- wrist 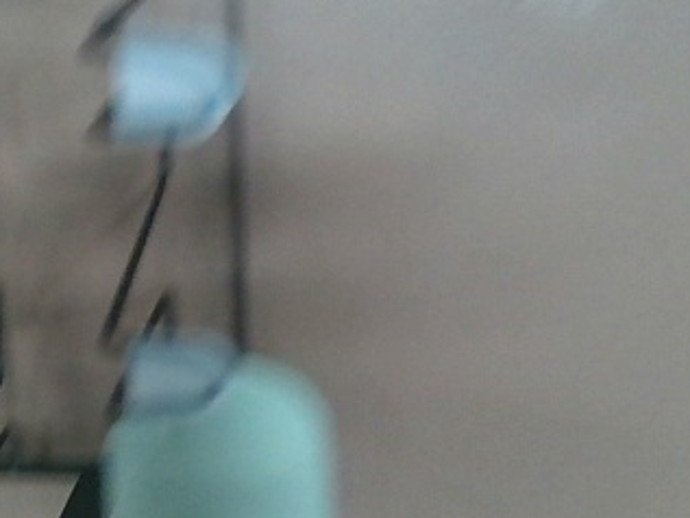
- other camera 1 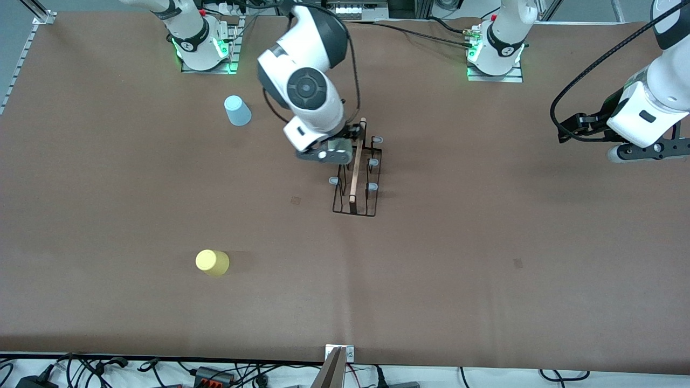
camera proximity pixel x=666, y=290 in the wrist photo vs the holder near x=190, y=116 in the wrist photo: holder near x=190, y=116 in the wrist photo
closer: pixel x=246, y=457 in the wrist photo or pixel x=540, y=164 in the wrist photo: pixel x=246, y=457 in the wrist photo
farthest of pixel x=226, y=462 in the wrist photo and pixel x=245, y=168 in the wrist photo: pixel x=245, y=168 in the wrist photo
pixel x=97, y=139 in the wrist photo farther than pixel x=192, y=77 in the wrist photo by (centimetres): 14
